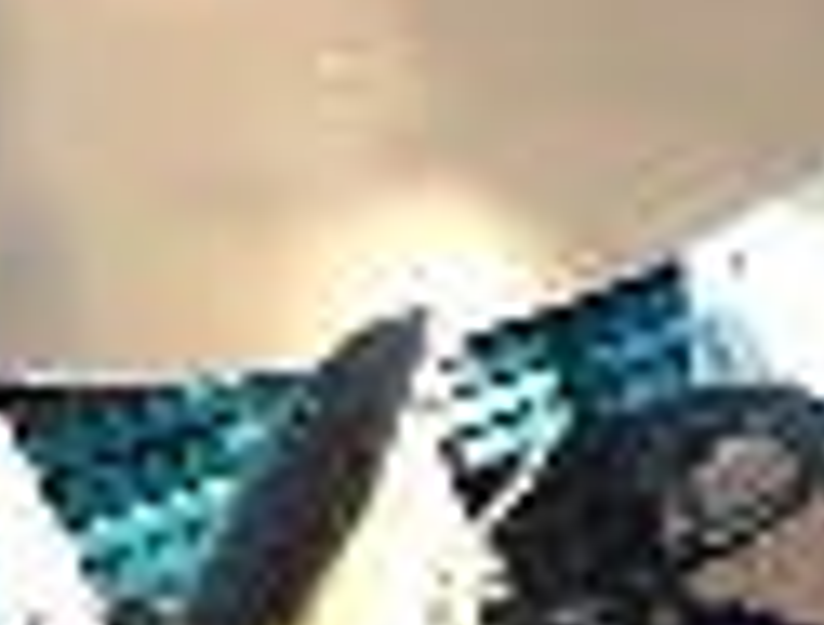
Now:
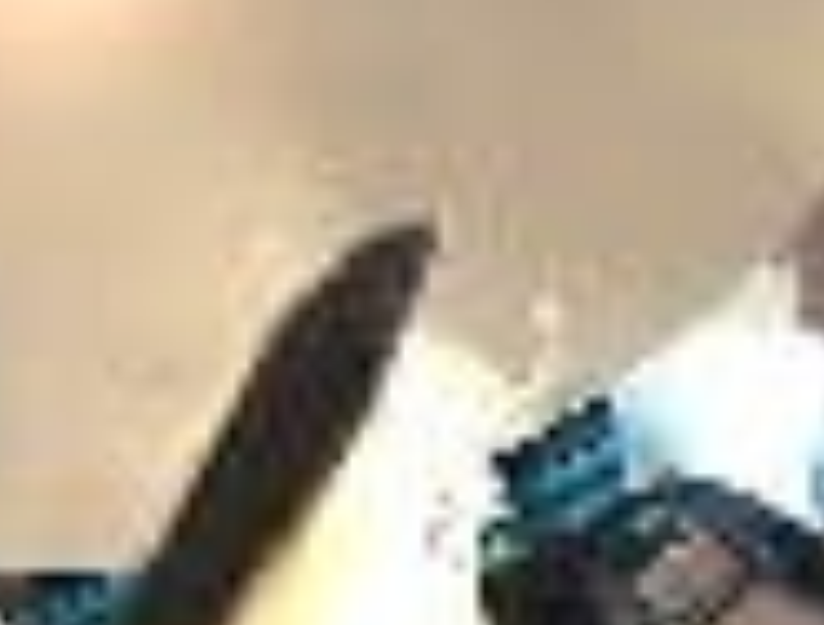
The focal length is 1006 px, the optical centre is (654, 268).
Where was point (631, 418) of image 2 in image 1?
[701, 297]
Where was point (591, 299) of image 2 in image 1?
[672, 186]
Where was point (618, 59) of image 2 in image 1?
out of view
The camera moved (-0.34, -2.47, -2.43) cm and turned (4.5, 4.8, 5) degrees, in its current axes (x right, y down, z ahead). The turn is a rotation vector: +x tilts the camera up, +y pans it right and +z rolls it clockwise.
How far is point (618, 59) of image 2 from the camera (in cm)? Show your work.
In image 1: out of view, so can't triangulate
Depth by eye ≈ 40.5 cm
